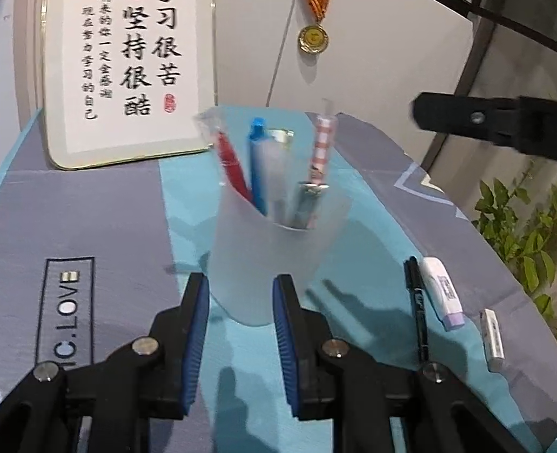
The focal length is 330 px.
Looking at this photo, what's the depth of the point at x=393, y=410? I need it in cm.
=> Approximately 6.8 cm.
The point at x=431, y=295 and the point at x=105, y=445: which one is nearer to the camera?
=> The point at x=105, y=445.
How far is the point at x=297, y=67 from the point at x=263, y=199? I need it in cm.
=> 57.6 cm
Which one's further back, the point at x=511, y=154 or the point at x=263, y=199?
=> The point at x=511, y=154 is the farther one.
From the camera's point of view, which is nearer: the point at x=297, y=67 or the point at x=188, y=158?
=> The point at x=188, y=158, it seems.
